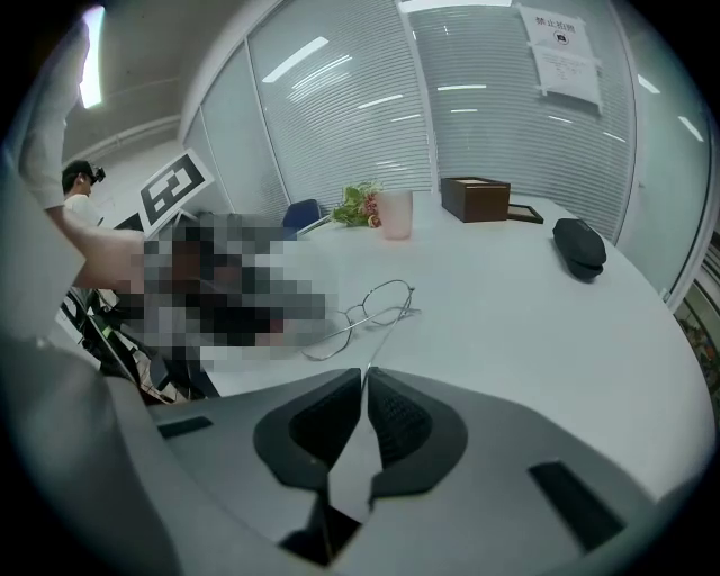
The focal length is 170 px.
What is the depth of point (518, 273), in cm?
19.4
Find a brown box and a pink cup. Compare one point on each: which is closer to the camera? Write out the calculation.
Brown box: at (474, 198), depth: about 33.8 cm
Pink cup: at (394, 205), depth: about 30.4 cm
Depths: 30.4 < 33.8
Answer: pink cup
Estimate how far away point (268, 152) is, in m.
1.034
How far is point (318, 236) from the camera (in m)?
0.497
